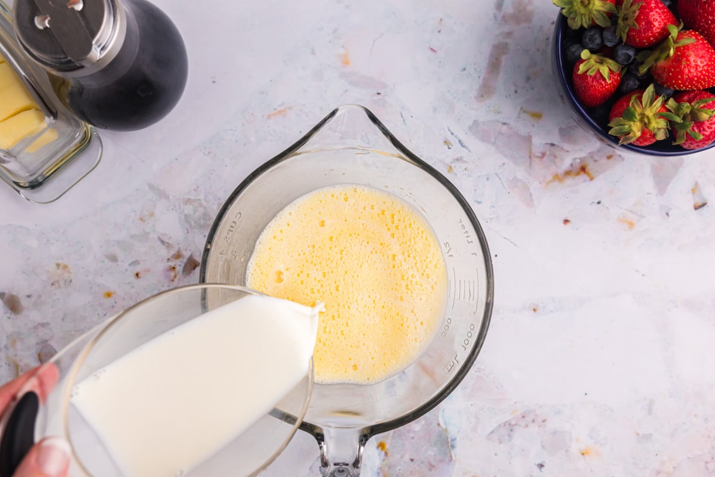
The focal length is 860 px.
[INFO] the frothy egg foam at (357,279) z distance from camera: 54 cm
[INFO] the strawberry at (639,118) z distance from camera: 54 cm
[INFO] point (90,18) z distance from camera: 48 cm
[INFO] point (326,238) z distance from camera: 55 cm
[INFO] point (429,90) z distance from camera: 59 cm
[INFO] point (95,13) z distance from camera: 48 cm
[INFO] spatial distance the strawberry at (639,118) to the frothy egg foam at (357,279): 20 cm
